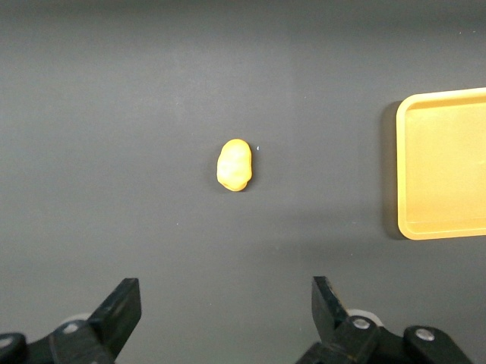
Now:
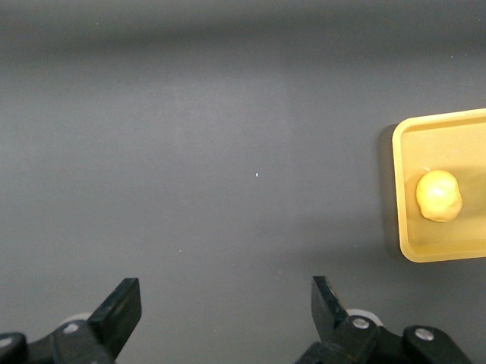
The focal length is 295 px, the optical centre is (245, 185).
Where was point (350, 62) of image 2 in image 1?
[357, 35]
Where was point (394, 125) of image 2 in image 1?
[398, 102]
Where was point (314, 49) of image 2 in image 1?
[322, 20]
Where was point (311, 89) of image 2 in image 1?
[317, 62]
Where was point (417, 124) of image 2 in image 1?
[421, 102]
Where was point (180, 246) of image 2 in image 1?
[177, 220]
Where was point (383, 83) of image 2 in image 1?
[389, 59]
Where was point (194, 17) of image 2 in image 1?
out of view
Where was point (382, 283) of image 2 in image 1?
[378, 260]
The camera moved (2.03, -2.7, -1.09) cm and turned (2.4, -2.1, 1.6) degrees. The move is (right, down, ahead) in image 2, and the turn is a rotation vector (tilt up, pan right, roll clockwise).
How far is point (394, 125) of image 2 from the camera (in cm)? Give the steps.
Same point in image 1: (398, 102)
Lens distortion: small
With the camera's turn undone = (398, 102) rotated by (-2.4, 2.1, -1.6) degrees = (408, 109)
Parallax in y = 109 − 125 = -16 px
Pixels from centre = 109 − 185 = -76 px
Depth = (focal length × move down − pixels from centre × move ahead) / parallax = (295 × (-2.7) − (-76) × (-1.09)) / (-16) = (-796.5 − 82.84) / (-16) = -879.34 / (-16) = 55.0 cm
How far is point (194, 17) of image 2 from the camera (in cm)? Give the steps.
Same point in image 1: out of view, so can't triangulate
Depth by eye ≈ 54.7 cm
